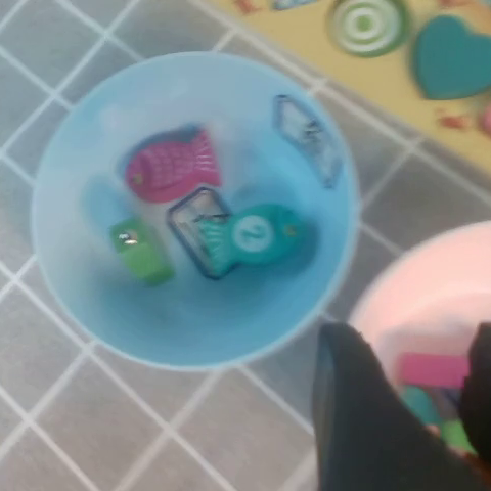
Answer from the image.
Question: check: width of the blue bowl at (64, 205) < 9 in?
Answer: Yep

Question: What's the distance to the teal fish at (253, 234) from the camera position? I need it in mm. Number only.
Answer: 249

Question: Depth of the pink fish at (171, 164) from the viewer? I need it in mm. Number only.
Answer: 266

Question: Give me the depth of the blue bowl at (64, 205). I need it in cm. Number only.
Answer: 25.5

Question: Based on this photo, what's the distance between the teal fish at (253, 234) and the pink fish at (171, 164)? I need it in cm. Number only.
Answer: 4.8

